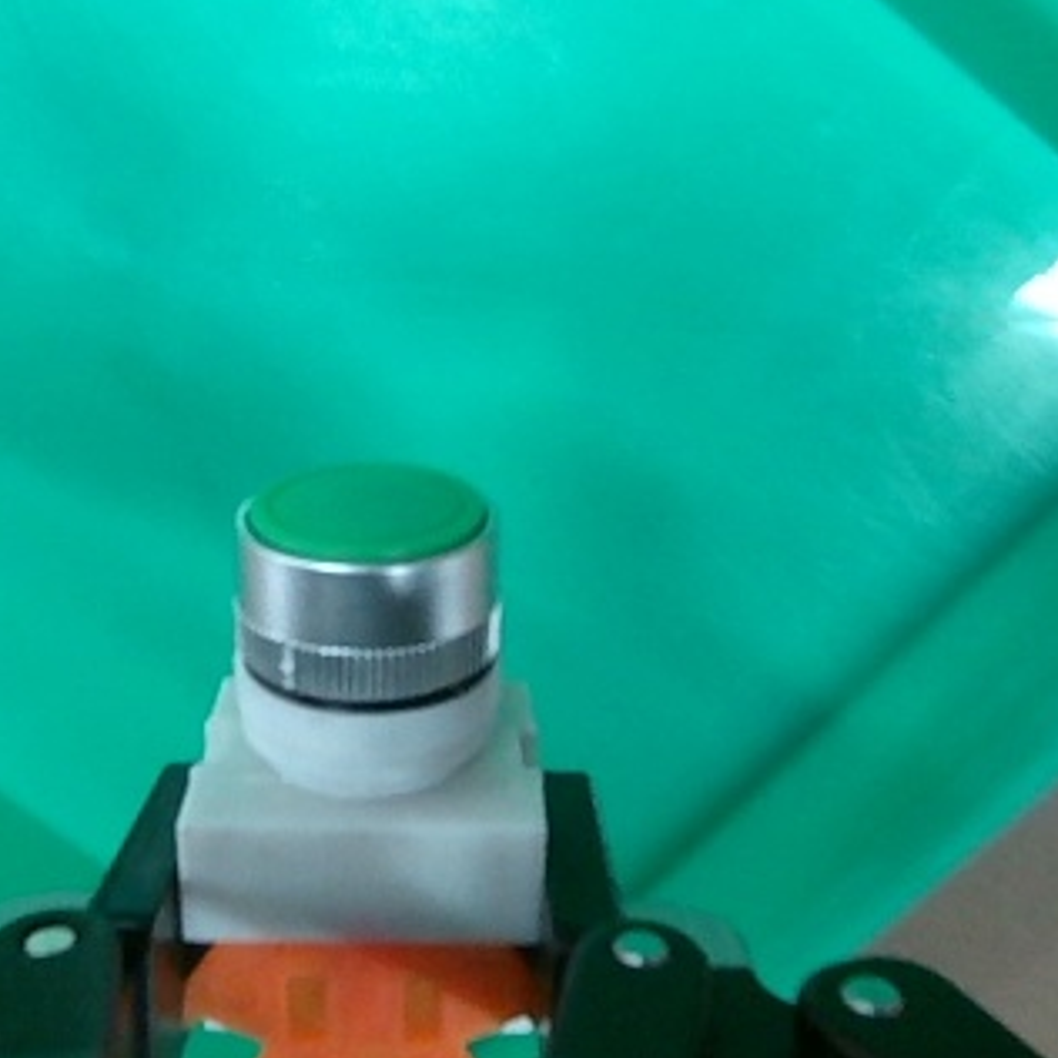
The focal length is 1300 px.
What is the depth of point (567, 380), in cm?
21.5
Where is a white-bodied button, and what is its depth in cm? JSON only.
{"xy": [366, 741], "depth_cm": 12.8}
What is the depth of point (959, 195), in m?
0.20
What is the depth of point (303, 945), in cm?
13.1
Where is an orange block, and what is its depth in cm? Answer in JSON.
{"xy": [346, 1036], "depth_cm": 13.1}
